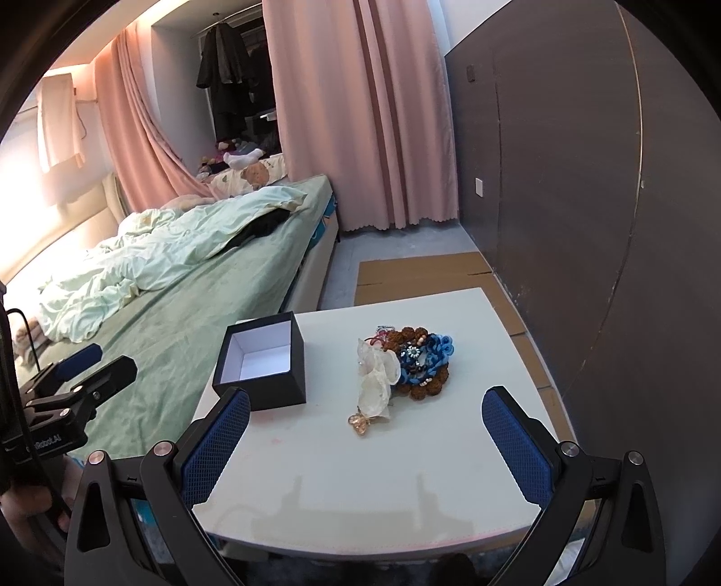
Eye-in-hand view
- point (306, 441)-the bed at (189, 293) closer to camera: point (306, 441)
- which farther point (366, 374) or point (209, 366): point (209, 366)
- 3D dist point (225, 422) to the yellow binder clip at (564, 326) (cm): not in this picture
